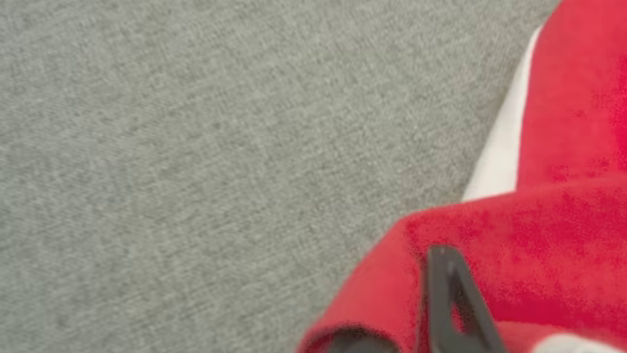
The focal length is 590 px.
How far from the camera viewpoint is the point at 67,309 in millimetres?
123

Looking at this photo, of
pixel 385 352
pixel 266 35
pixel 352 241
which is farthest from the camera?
pixel 266 35

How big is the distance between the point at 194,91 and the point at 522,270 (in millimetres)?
88

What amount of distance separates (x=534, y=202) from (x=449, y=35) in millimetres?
59

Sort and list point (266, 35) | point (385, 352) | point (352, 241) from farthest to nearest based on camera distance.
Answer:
point (266, 35) > point (352, 241) > point (385, 352)

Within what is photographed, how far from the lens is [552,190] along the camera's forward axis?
0.330 feet

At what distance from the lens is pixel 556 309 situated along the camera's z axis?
9.5 centimetres

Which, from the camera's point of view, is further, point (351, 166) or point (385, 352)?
point (351, 166)

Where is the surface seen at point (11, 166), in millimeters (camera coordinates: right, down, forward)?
(-68, -2, 142)

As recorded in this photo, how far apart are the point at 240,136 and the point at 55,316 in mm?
54

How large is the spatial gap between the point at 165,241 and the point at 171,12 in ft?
0.211

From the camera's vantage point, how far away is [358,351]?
0.258 ft

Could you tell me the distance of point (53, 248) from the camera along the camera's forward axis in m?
0.130

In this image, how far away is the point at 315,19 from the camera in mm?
152

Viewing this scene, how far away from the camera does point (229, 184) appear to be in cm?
13.2

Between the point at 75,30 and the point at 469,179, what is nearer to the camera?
the point at 469,179

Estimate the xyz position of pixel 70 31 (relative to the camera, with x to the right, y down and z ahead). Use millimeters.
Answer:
(-61, -36, 160)

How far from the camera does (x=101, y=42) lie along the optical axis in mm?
157

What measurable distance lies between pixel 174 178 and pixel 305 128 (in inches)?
1.23

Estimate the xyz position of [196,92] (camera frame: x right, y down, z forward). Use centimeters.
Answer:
(-2.7, -2.0, 14.5)

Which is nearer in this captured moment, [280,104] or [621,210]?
[621,210]

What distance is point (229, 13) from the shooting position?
6.17 inches
